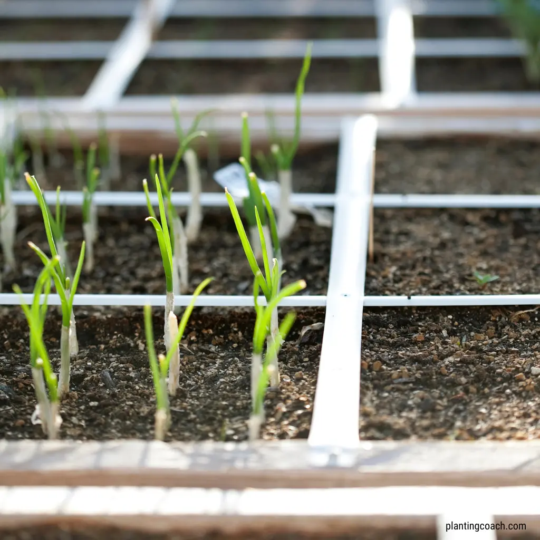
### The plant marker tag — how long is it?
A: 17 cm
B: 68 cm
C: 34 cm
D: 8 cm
A

